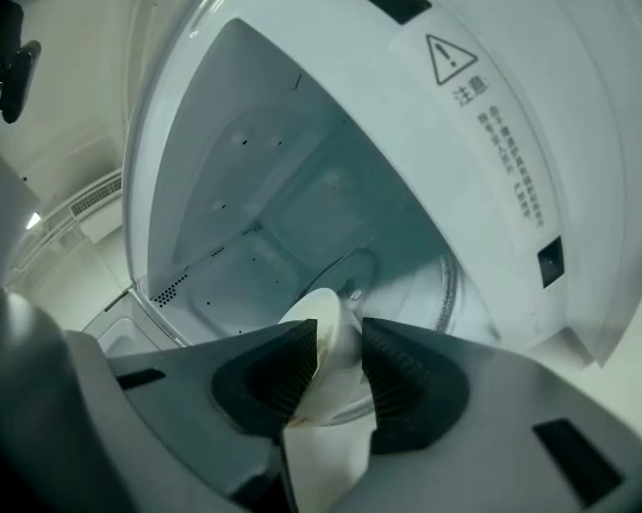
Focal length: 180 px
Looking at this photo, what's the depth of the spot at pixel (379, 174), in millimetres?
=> Roughly 248 millimetres.
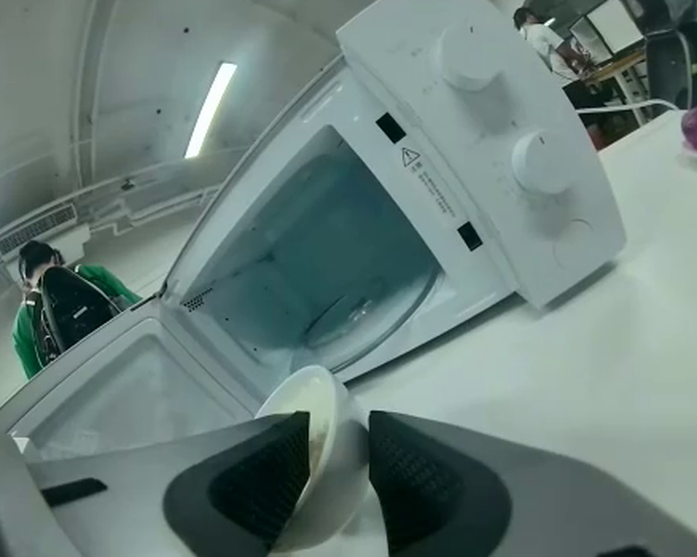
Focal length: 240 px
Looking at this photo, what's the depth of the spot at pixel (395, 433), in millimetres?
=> Roughly 83 millimetres.
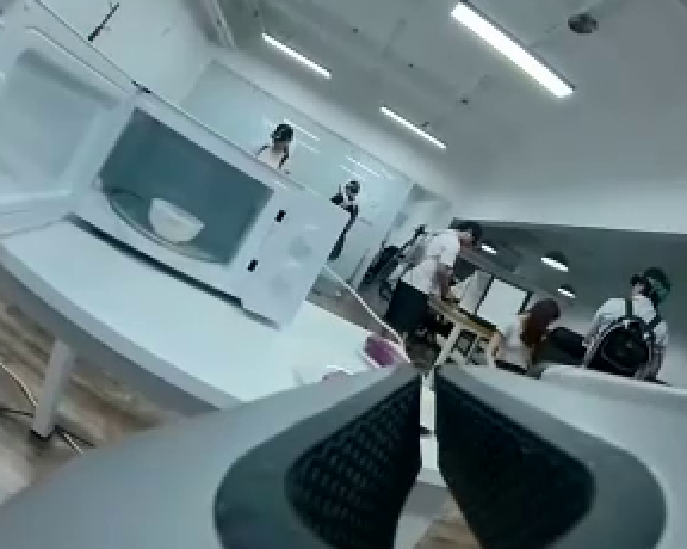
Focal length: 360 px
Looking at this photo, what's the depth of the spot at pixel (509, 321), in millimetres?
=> Roughly 2821 millimetres.
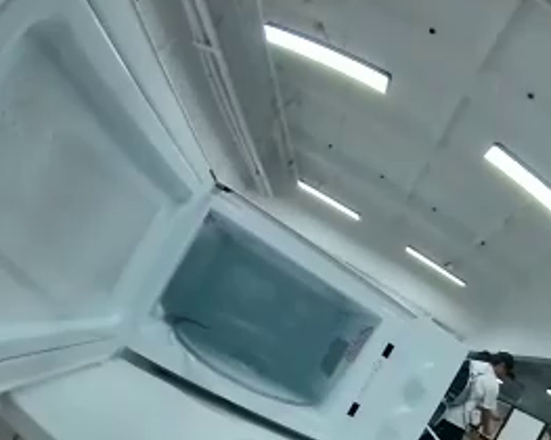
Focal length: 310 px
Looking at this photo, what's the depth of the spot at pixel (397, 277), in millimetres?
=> Roughly 5506 millimetres.
